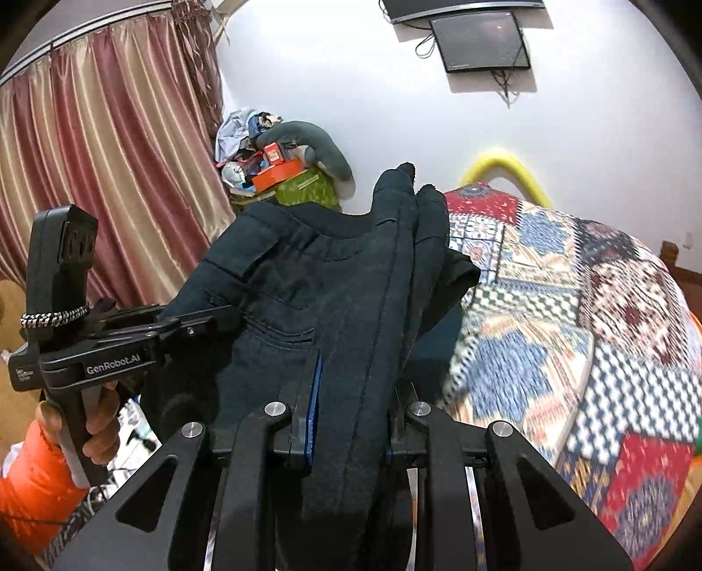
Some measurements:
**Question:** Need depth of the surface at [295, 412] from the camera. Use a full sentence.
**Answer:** The picture puts the surface at [295, 412] at a depth of 75 mm.

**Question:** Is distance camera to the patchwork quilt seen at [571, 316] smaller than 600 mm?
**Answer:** yes

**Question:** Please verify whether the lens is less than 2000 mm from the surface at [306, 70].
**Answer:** yes

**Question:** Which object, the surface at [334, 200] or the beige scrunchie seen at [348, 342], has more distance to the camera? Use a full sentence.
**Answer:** I can't answer that: there isn't a beige scrunchie in the photo.

